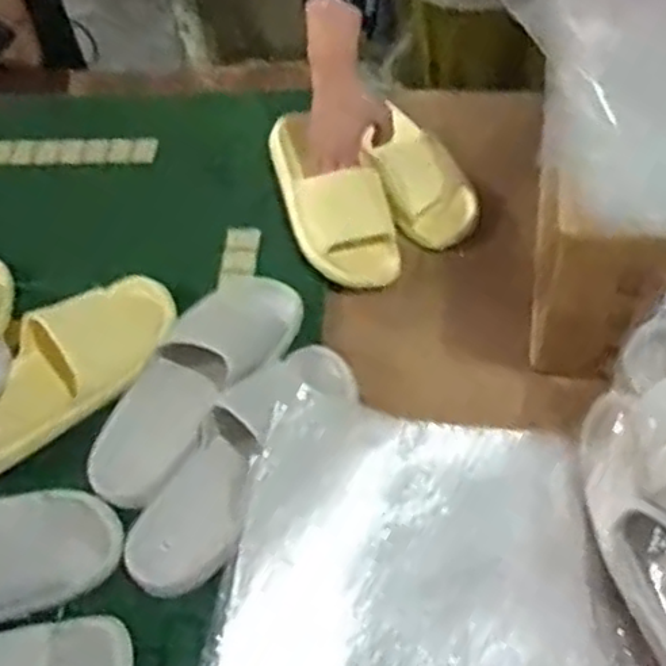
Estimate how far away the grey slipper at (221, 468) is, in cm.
75.6
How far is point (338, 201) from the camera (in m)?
0.912
